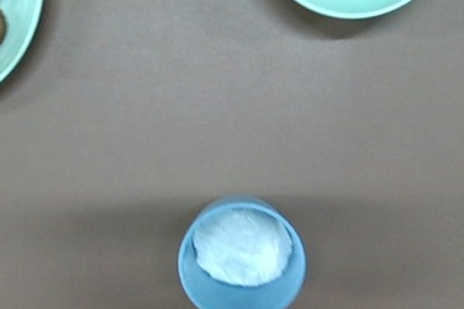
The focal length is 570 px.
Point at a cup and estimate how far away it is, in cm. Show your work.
Pixel: (222, 300)
Edge pixels: (195, 217), (287, 308)
Span in pixels = sqrt((287 - 195)**2 + (308 - 217)**2) = 129 px
Actual span ~ 8.9 cm
Depth = focal length * actual span / span in pixels = 570 * 8.9 / 129 = 39.3 cm
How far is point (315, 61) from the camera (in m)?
0.426
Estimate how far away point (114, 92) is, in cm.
43.4
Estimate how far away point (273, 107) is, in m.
0.433
